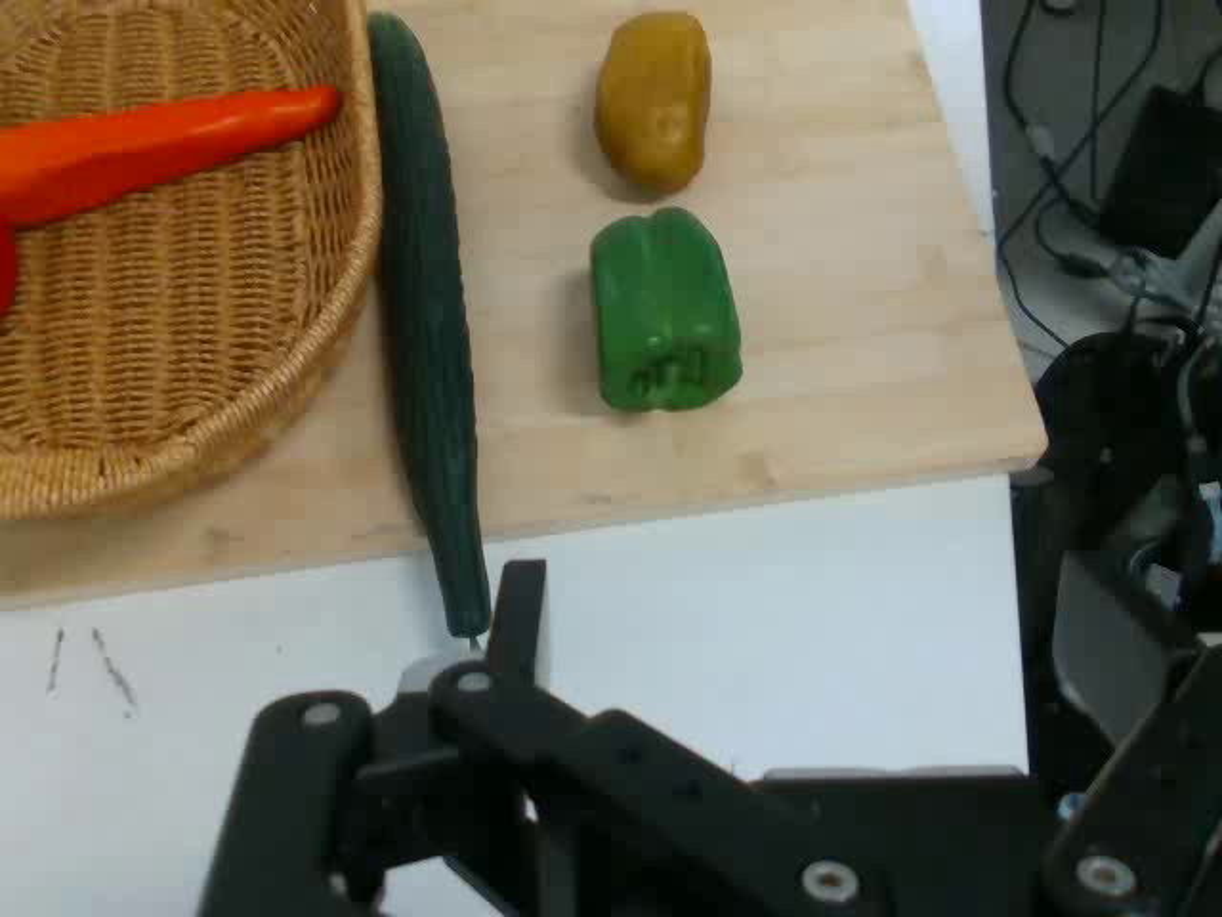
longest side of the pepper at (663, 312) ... 8.7 cm
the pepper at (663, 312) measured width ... 5.9 cm
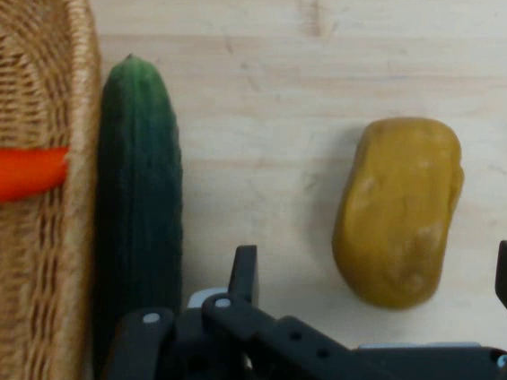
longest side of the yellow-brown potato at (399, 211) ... 8.2 cm
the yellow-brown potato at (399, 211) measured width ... 4.5 cm
